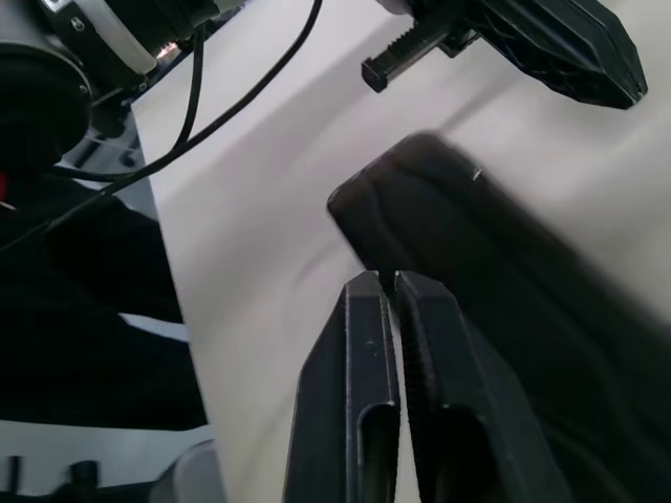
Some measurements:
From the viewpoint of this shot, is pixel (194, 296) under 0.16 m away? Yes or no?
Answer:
No
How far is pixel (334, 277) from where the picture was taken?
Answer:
Approx. 0.243 m
